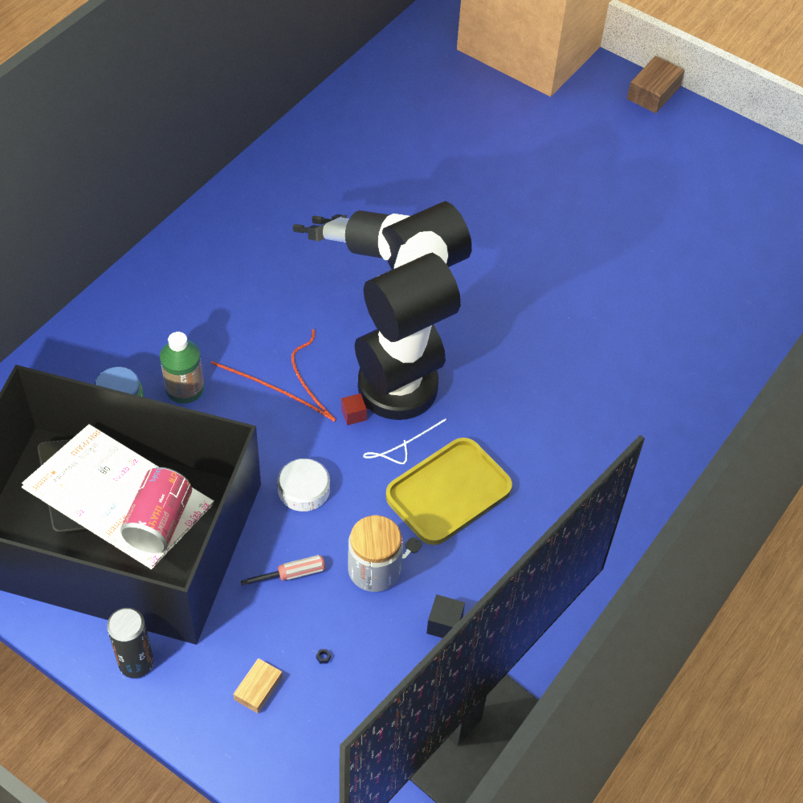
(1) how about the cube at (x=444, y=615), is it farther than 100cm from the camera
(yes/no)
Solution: yes
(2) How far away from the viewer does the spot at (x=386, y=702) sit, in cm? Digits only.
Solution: 157
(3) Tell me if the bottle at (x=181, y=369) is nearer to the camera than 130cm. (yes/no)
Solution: no
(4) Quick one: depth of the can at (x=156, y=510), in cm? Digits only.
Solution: 204
